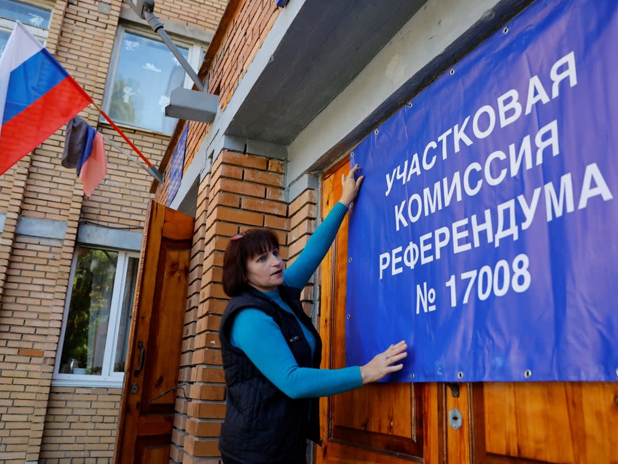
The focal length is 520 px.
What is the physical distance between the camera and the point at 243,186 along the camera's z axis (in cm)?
309

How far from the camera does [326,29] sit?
2.16 metres

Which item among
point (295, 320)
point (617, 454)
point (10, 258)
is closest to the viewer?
point (617, 454)

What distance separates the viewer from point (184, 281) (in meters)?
3.73

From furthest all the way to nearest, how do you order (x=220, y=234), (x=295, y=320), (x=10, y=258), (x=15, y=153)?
(x=10, y=258), (x=15, y=153), (x=220, y=234), (x=295, y=320)

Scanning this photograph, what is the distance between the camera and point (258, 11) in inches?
114

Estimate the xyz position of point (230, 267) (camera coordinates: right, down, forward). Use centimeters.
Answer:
(-31, 14, 206)

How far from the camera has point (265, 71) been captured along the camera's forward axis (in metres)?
2.48

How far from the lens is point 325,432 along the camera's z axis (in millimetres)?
2401

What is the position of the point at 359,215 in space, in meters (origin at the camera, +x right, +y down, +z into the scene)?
(0.22, -0.07, 2.30)

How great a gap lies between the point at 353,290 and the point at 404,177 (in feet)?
1.88

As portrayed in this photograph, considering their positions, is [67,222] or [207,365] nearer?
[207,365]

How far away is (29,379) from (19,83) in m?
3.38

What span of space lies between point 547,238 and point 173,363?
2.82 metres

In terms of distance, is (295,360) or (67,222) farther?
(67,222)

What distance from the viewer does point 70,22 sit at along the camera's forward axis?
699 centimetres

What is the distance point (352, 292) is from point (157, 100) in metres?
6.21

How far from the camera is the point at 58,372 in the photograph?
6084 mm

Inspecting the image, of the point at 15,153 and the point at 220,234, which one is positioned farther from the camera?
the point at 15,153

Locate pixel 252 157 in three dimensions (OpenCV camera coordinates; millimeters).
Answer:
(-348, -459, 3160)

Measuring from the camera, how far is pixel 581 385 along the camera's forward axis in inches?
48.2

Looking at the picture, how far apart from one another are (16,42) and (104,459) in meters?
4.50

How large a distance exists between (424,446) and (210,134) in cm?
253
